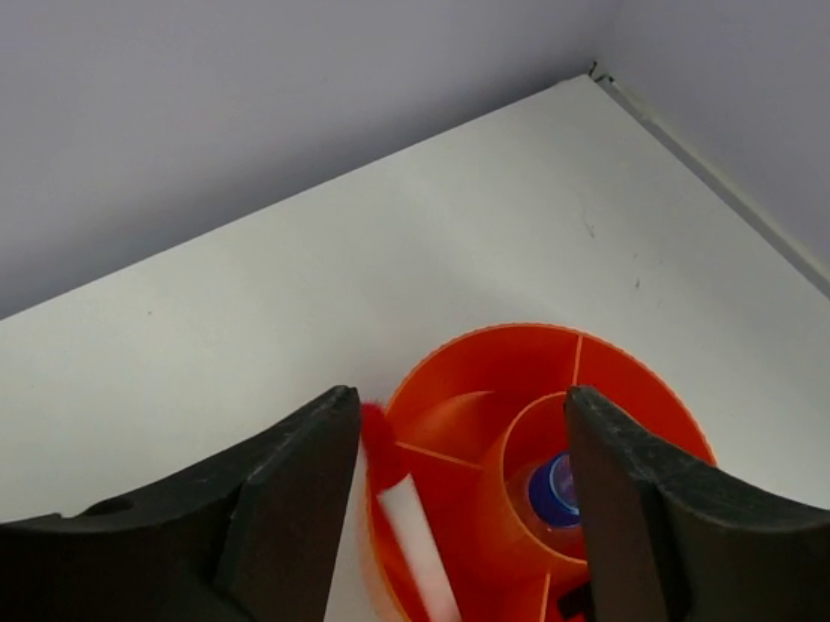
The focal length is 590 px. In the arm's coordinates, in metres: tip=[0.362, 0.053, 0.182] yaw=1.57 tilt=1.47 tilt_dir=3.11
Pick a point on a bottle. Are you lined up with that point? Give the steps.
Bottle: pixel (541, 489)
Where the gripper would land if it went straight down: (418, 474)
Gap right in the picture ≈ 0.037 m
Gap up in the picture ≈ -0.008 m
Picture right, in the arm's axes = (cos(yaw), sin(yaw)) = (cos(1.57), sin(1.57)) = (0.001, 1.000)
Picture up, in the arm's axes = (-sin(yaw), cos(yaw)) = (-1.000, 0.001)
Move = gap right · picture right + gap up · picture up = 0.037 · (0.001, 1.000) + (-0.008) · (-1.000, 0.001) = (0.008, 0.037) m
New position = tip + move = (0.362, 0.053) + (0.008, 0.037) = (0.370, 0.090) m
Distance to move = √(0.008² + 0.037²) = 0.038 m
Lined up (within 0.02 m)? 0.038 ≥ 0.02, so no
